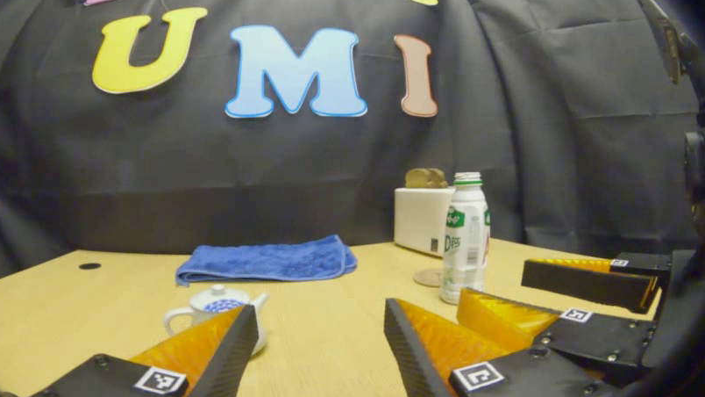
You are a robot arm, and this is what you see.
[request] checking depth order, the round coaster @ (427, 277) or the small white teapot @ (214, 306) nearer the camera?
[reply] small white teapot
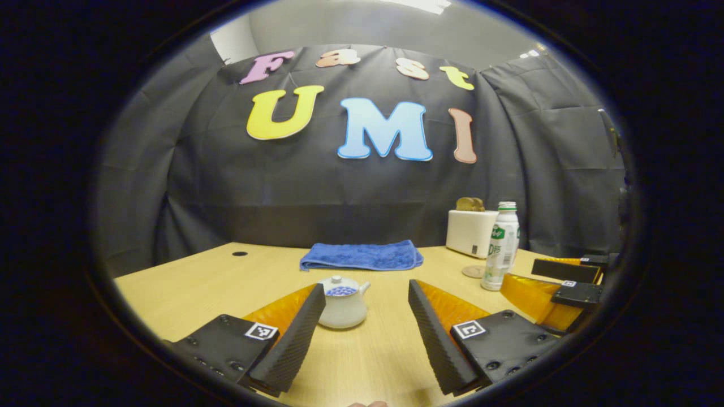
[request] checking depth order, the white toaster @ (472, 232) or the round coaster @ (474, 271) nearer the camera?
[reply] round coaster
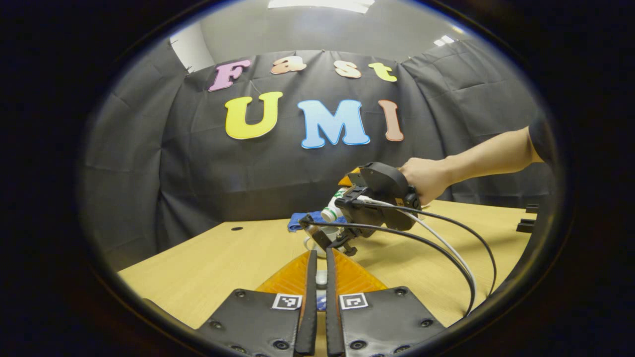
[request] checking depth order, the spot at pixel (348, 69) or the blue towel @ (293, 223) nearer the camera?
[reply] blue towel @ (293, 223)
